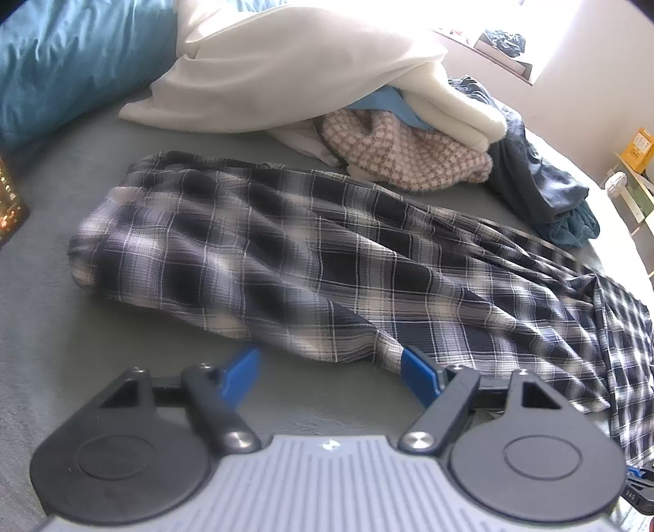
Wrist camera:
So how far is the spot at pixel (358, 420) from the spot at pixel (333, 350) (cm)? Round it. 6
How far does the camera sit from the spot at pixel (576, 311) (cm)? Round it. 33
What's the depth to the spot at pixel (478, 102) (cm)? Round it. 31
